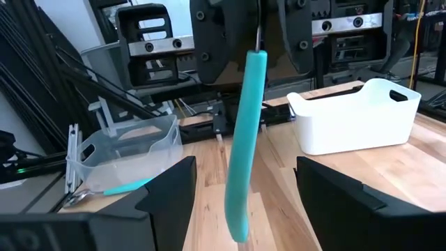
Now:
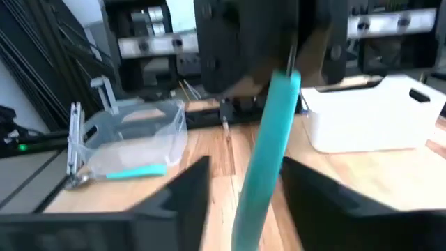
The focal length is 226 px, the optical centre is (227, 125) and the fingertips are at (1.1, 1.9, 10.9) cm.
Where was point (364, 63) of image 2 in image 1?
[332, 59]
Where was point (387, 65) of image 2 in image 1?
[350, 59]
